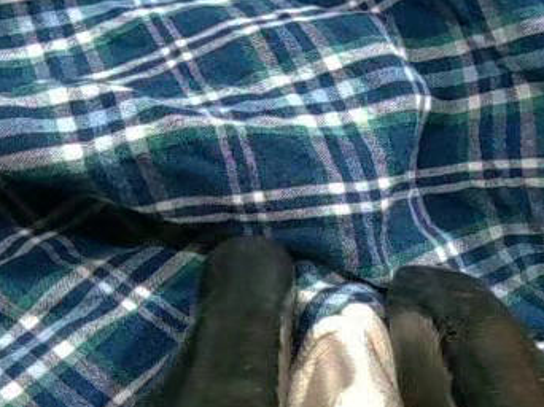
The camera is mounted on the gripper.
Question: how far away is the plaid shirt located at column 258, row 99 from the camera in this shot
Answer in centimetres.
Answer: About 11 cm.

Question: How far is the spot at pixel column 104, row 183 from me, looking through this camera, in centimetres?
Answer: About 10 cm.

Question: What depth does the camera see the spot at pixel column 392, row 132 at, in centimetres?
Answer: About 11 cm.

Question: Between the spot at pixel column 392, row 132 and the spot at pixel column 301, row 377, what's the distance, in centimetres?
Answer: About 5 cm.

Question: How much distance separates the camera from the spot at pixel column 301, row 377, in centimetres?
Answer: About 8 cm.

